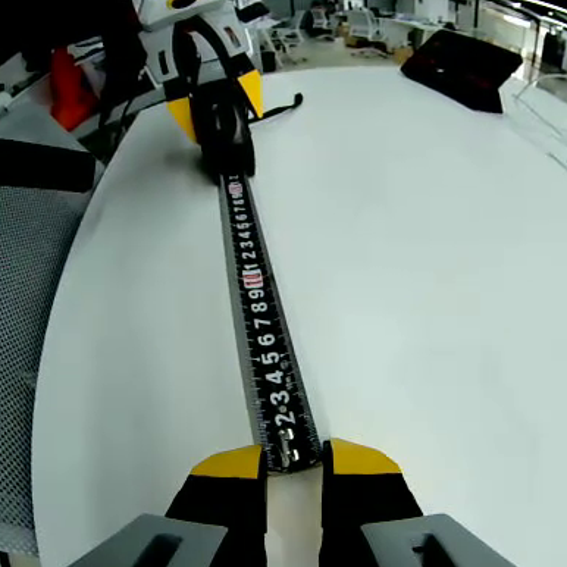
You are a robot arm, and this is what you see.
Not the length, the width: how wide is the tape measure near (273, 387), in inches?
1.0 inches.

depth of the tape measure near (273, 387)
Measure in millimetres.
135 millimetres.

